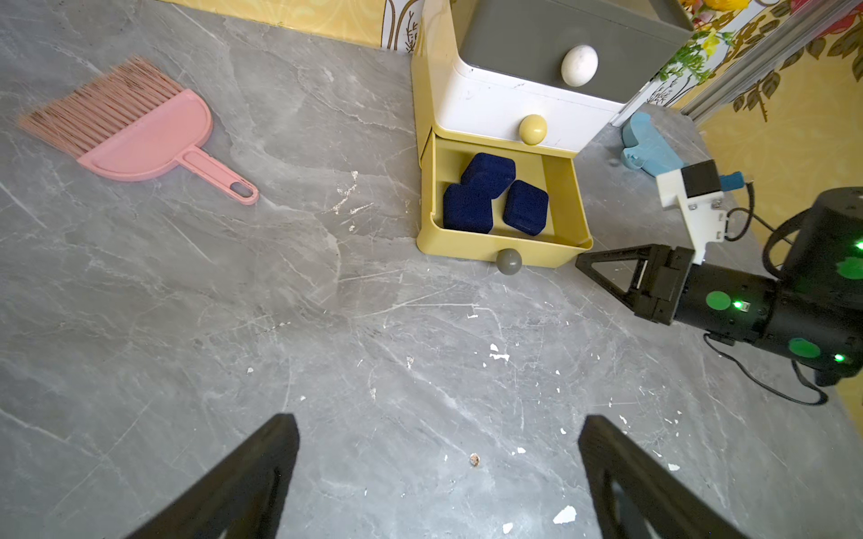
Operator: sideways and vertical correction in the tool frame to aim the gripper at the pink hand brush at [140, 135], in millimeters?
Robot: 297 millimeters to the left and 57 millimeters up.
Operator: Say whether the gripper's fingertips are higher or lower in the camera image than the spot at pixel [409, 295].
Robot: Lower.
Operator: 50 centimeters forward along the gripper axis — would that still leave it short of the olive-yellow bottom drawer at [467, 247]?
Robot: No.
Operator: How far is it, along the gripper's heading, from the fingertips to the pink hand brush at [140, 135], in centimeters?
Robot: 26.3 centimeters.
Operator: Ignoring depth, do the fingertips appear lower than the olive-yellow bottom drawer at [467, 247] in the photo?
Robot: Yes.
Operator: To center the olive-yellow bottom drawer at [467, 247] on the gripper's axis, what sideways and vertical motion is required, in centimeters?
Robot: 3.8 centimeters to the right and 5.3 centimeters down.
